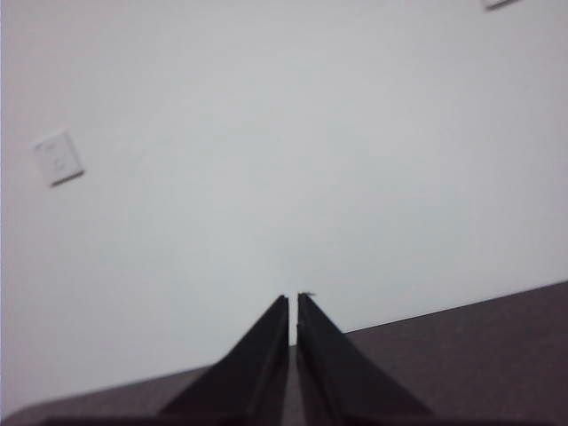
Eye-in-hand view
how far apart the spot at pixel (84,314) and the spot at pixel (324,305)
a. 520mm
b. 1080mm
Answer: a
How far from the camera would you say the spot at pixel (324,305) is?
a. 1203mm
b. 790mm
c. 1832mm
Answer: b
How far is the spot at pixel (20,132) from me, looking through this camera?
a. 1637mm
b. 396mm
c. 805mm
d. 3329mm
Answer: c
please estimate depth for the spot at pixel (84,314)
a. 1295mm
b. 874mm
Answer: b
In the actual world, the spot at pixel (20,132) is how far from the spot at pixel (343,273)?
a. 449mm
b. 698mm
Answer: b
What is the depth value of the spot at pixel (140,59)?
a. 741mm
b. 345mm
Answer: a
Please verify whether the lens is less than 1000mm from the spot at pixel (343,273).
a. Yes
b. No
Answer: a
